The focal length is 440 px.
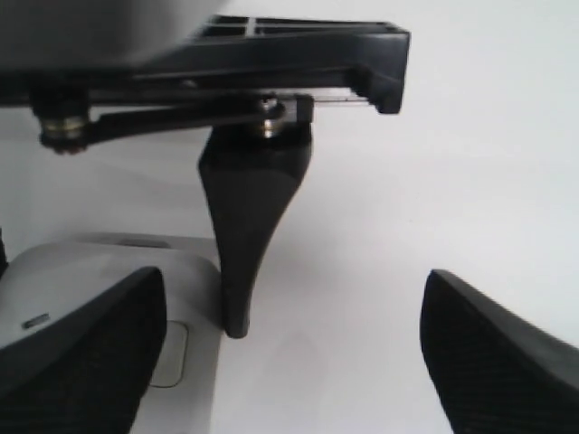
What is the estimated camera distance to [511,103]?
0.699ft

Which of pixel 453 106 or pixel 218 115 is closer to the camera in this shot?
pixel 218 115

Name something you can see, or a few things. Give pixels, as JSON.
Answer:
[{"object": "end switch", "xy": [176, 353]}]

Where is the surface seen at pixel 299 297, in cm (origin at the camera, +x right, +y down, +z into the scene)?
(0.4, 3.8, 17.2)

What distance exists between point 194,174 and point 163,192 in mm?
15

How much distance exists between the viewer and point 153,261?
0.475 ft

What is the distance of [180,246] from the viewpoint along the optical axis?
0.578ft

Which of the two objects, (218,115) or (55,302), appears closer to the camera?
(218,115)

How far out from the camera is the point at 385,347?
0.547 feet

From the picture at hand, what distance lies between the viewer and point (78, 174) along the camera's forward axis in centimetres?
18.4

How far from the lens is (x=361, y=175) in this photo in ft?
0.634

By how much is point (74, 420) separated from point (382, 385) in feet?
0.404

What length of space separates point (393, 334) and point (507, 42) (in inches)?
6.27

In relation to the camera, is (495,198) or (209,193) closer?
(209,193)

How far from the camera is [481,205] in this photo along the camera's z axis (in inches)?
7.54

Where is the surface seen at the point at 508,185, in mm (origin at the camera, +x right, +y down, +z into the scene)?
(96, -5, 196)

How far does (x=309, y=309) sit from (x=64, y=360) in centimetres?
11.0

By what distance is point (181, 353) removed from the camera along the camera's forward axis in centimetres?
13.4
